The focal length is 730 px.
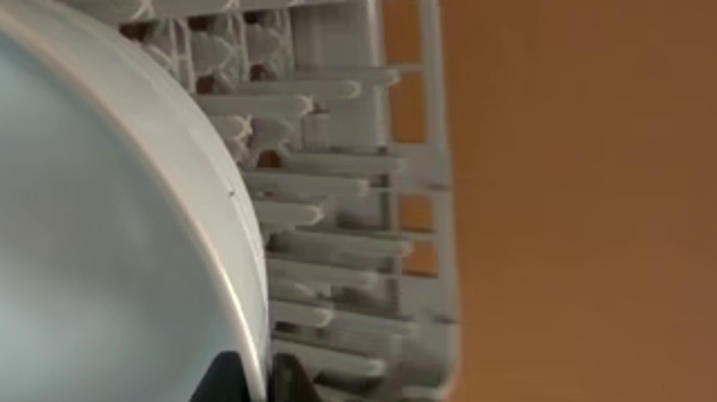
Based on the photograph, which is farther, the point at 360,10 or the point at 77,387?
the point at 360,10

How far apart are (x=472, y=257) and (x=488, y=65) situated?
0.146 m

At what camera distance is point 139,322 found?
0.450 ft

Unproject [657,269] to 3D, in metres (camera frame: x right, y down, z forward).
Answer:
(0.200, 0.044, 0.534)

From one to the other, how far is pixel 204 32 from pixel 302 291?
191mm

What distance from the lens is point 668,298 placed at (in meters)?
0.537

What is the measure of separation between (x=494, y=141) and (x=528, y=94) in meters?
0.041

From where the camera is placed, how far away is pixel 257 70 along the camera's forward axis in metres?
0.437

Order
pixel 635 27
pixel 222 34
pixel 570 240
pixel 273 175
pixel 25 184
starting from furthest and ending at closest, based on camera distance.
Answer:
pixel 570 240 → pixel 635 27 → pixel 273 175 → pixel 222 34 → pixel 25 184

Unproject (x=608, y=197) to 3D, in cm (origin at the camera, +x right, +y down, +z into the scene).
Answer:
(16.9, -0.4, 53.1)

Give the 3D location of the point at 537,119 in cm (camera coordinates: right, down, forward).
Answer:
(12.4, -5.9, 53.1)

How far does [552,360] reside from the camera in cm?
57.7

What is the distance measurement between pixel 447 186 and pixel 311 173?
90mm

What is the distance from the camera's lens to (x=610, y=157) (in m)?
0.522

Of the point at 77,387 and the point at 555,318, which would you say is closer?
the point at 77,387

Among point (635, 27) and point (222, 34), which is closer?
point (222, 34)

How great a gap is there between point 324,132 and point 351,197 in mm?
47

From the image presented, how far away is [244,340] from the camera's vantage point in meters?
0.083

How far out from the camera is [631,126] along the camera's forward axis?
51.3 cm

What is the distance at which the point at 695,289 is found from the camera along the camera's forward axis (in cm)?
53.0

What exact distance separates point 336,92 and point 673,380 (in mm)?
314

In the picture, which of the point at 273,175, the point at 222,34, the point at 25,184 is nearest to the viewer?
the point at 25,184

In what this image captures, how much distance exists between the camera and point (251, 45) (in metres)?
0.418
